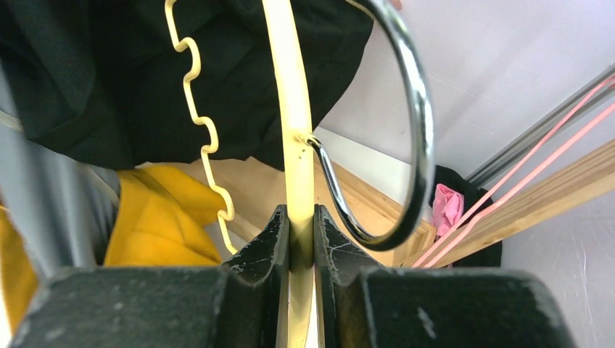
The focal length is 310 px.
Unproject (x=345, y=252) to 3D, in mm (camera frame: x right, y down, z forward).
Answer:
(11, 22, 88)

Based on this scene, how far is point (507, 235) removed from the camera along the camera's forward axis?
0.37m

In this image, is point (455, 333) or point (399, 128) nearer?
point (455, 333)

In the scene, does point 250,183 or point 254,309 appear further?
point 250,183

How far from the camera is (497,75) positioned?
0.56 metres

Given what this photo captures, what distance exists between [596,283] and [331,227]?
500mm

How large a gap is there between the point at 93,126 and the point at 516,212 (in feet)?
1.36

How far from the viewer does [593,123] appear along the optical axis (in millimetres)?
511

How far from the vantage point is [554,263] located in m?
0.48

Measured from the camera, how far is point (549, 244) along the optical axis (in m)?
0.50

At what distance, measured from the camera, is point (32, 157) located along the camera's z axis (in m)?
0.21

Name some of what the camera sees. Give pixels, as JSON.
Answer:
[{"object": "hanger", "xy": [294, 130]}, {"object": "chrome hook", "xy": [422, 130]}]

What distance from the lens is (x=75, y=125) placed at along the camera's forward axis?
0.628 ft

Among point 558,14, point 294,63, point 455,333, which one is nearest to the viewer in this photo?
point 455,333

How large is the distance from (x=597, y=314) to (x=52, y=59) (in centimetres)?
61.3

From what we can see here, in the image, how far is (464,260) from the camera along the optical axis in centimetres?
59.8

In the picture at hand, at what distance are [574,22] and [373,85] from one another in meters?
0.32

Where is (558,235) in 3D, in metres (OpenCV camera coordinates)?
(0.402, 0.097, 0.493)
